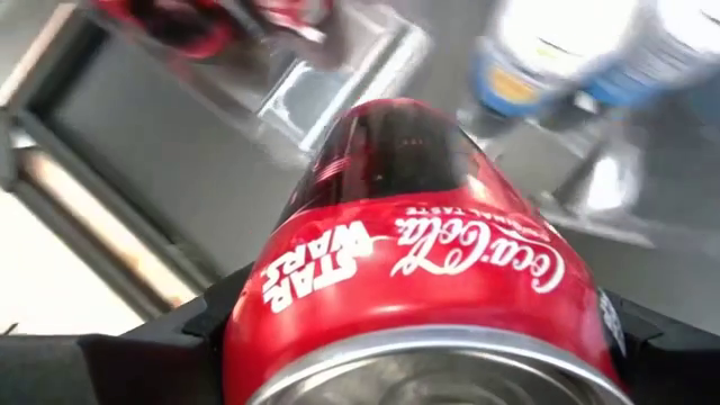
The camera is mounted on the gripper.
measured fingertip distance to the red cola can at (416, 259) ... 2.2in.
